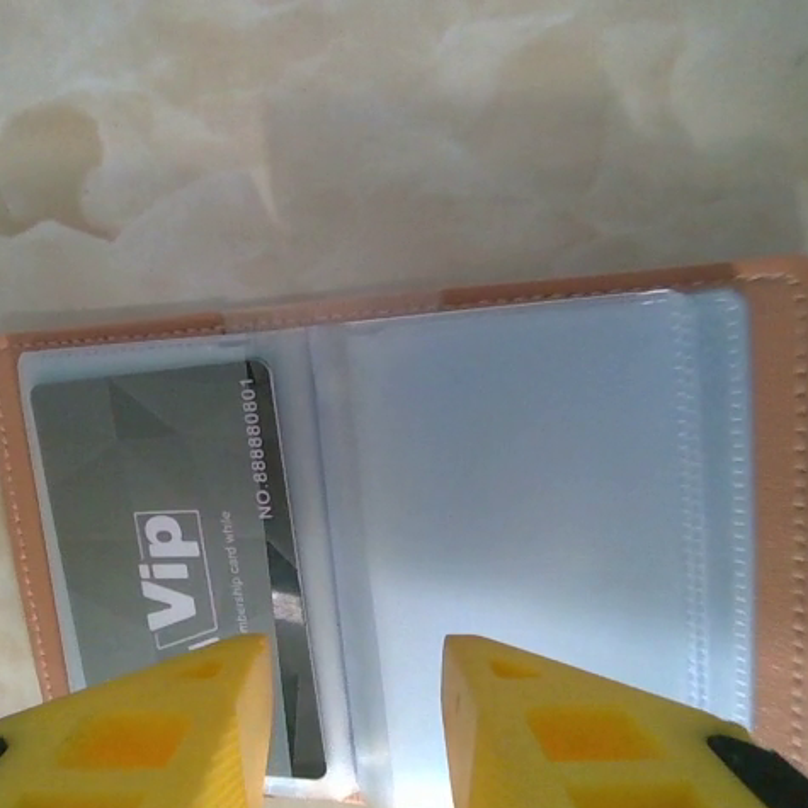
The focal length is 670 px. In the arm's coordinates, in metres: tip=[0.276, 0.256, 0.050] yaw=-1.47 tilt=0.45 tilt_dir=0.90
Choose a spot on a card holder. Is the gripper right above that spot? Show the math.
Card holder: pixel (563, 468)
Spot straight below the gripper: (410, 587)
Error right in the picture: about 0.025 m
Error up in the picture: about 0.024 m
Picture right, in the arm's axes = (cos(yaw), sin(yaw)) = (cos(-1.47), sin(-1.47)) = (0.101, -0.995)
Picture up, in the arm's axes = (-sin(yaw), cos(yaw)) = (0.995, 0.101)
Move = error right * picture right + error up * picture up = 0.025 * (0.101, -0.995) + 0.024 * (0.995, 0.101) = (0.026, -0.022) m
Target = tip + move = (0.276, 0.256) + (0.026, -0.022) = (0.302, 0.234) m
Distance to move = sqrt(0.026^2 + (-0.022)^2) = 0.034 m
Lined up (within 0.02 m)? 0.034 >= 0.02, so no
